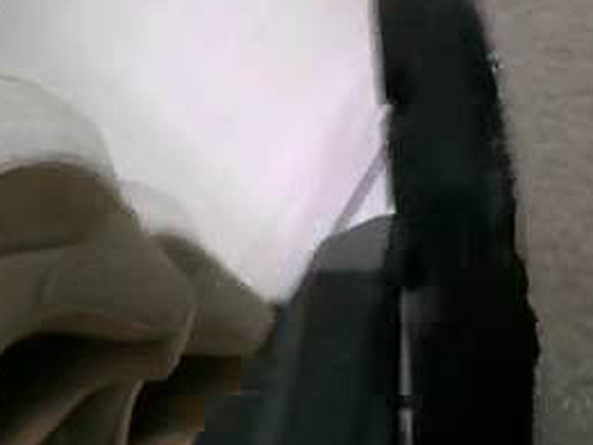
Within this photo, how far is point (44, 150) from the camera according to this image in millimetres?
292

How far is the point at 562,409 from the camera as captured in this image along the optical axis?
0.063 metres

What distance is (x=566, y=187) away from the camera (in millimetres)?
62

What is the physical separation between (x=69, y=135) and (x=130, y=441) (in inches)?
5.19

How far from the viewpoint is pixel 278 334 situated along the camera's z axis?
7.0 cm

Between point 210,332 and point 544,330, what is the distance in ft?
0.963

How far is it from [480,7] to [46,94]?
25.7 centimetres

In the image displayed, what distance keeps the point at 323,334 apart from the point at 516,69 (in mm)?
25

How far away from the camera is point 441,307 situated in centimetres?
6.8

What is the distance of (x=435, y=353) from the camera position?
2.70 inches

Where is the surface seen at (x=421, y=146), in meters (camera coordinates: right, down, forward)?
(0.010, -0.006, 0.070)

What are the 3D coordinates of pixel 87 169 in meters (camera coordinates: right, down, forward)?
(-0.065, -0.017, 0.296)

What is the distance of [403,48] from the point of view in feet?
0.262

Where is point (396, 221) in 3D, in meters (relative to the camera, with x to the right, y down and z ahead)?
(0.008, 0.000, 0.071)

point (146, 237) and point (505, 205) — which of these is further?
point (146, 237)

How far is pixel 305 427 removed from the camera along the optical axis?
61 millimetres

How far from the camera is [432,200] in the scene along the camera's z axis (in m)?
0.068
